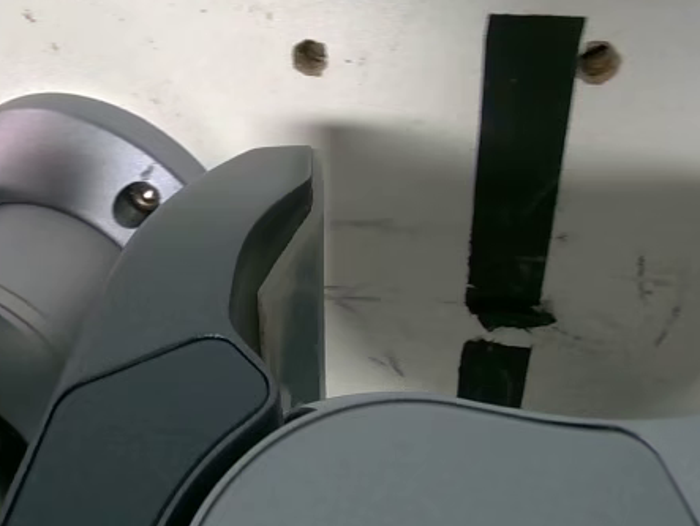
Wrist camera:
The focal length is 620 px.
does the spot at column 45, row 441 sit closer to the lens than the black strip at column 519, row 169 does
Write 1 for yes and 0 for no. 1
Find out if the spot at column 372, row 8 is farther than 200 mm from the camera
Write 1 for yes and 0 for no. 0
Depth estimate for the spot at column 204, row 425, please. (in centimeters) 6.5
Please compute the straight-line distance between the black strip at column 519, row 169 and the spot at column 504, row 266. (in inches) 1.1
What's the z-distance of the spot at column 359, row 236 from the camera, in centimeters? 16.9
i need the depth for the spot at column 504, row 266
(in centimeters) 16.5
